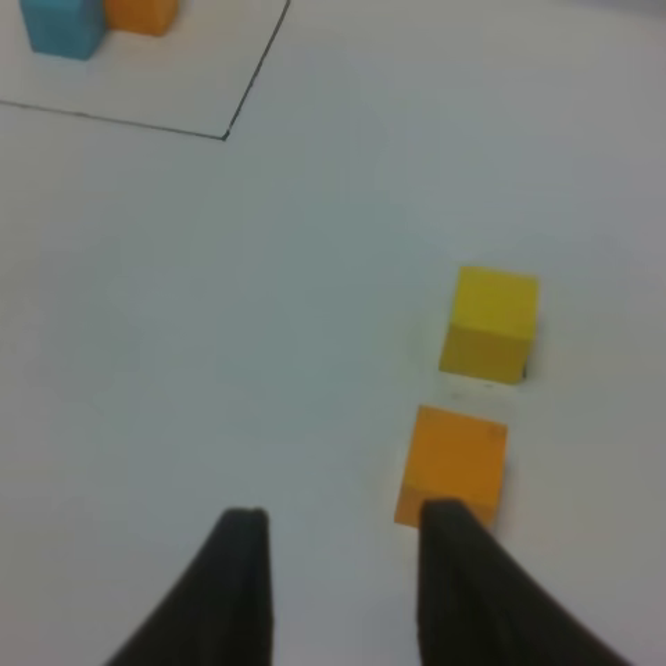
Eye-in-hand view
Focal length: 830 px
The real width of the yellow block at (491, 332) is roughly 40 mm.
